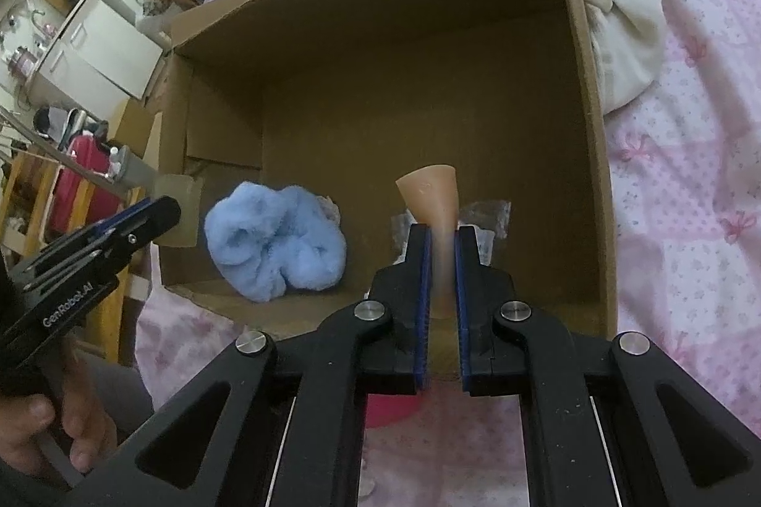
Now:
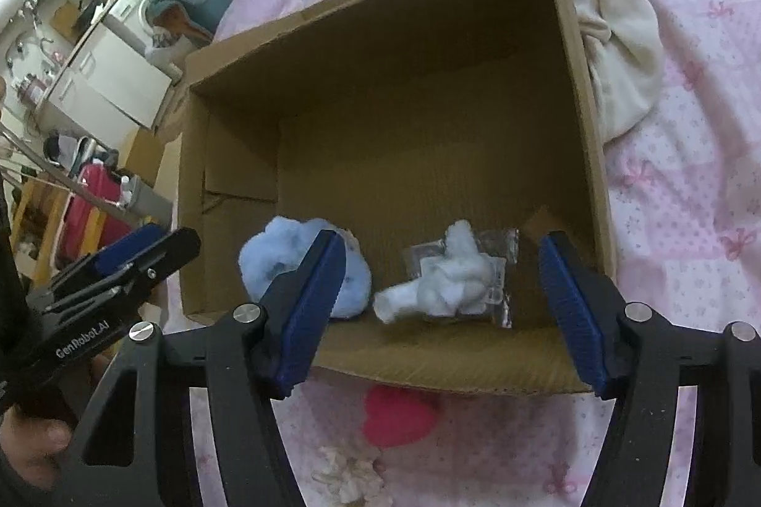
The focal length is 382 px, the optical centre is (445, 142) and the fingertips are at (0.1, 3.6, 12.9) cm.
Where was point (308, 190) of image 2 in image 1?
[293, 157]
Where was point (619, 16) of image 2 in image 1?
out of view
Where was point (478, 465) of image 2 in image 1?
[464, 450]
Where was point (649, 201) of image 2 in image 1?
[647, 177]
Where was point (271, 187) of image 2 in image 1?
[256, 153]
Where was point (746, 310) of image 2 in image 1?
[745, 296]
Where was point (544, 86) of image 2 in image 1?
[541, 53]
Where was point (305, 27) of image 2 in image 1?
out of view
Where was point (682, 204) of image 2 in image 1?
[681, 182]
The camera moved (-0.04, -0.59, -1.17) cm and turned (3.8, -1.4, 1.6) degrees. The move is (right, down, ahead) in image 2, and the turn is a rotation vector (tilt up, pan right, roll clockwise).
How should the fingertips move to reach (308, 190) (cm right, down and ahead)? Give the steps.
Match in image 1: (293, 157)
Lens distortion: small
With the camera's turn undone = (293, 157) rotated by (-3.8, 1.4, -1.6) degrees = (304, 186)
Disparity in x = 304 - 308 = -4 px, too small to triangulate
Depth by eye ~ 31.1 cm
Right of the camera ~ -11.7 cm
Down from the camera ~ 4.1 cm
From the fingertips = (right, down, depth) - fingertips = (-11.7, 4.1, 31.1) - (0.1, 3.6, 12.9) = (-11.8, 0.5, 18.2) cm
Would the fingertips close on that exact spot? no
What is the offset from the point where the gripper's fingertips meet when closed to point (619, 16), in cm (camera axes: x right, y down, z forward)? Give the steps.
Match in image 1: out of view, so can't triangulate
Depth by eye ~ 25.2 cm
Right of the camera ~ 13.0 cm
Down from the camera ~ -9.4 cm
From the fingertips = (right, down, depth) - fingertips = (13.0, -9.4, 25.2) - (0.1, 3.6, 12.9) = (12.9, -13.0, 12.3) cm
Would the fingertips close on that exact spot? no
